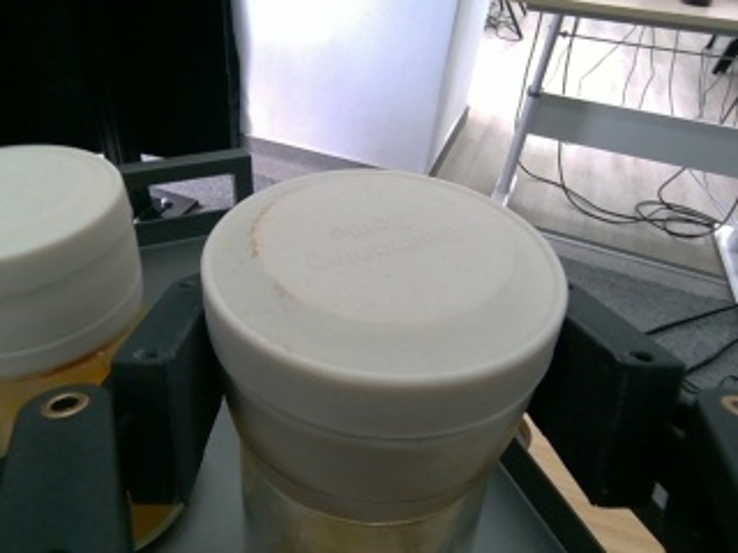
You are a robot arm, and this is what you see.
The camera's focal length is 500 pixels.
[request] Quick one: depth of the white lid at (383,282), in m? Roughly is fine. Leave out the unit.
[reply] 0.07
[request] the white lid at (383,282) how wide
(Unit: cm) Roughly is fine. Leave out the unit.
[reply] 5
